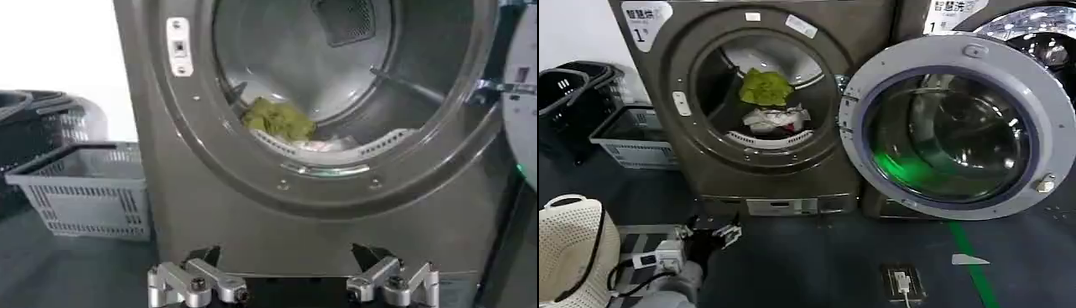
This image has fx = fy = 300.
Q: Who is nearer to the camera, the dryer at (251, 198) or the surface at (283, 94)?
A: the dryer at (251, 198)
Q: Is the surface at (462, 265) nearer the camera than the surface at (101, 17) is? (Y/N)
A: Y
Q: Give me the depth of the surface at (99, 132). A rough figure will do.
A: 13 cm
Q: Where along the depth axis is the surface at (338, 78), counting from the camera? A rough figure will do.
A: 11 cm
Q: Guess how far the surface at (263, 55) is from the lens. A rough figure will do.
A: 11 cm
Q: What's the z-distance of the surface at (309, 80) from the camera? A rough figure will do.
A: 12 cm
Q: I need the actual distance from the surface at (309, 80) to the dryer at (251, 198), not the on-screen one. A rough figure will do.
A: 8 cm
